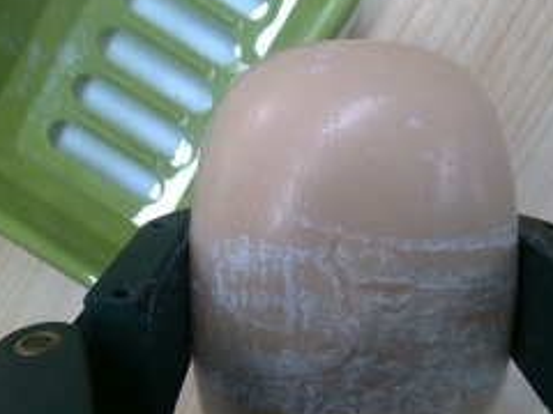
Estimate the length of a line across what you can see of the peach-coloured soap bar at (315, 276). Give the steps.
True span ≈ 4.9 cm
Endpoints: (192, 276), (514, 276)
Span in the image = 514 − 192 = 322 px
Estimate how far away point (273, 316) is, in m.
0.070
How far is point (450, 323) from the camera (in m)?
0.070
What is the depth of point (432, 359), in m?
0.071
